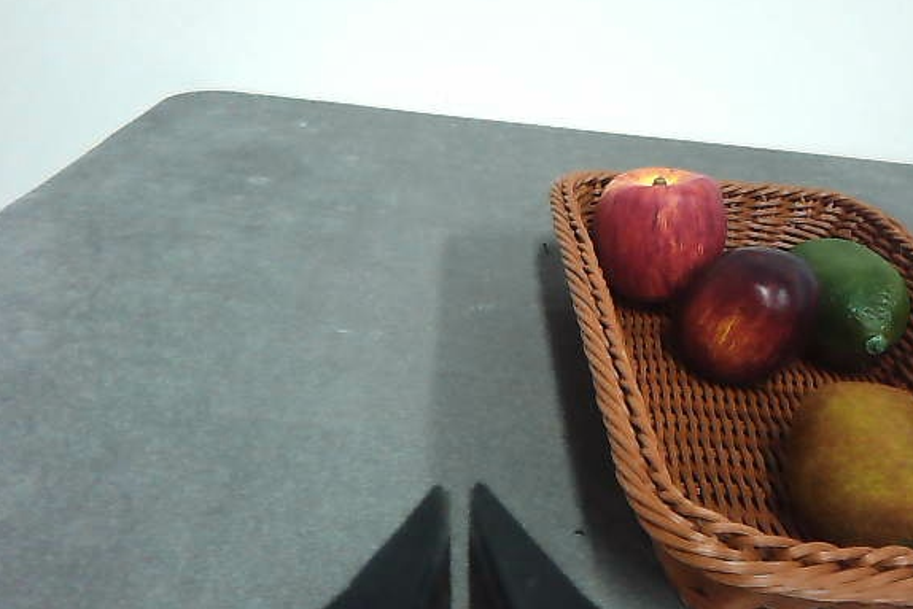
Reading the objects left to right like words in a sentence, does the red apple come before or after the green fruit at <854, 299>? Before.
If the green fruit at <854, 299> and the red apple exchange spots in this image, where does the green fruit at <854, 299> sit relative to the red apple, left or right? Left.
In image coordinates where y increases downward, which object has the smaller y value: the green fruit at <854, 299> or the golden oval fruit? The green fruit.
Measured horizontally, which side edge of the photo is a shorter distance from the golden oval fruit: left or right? Right.
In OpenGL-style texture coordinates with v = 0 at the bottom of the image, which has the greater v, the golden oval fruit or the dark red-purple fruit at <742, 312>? The dark red-purple fruit.
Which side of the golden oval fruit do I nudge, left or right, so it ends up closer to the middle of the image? Right.
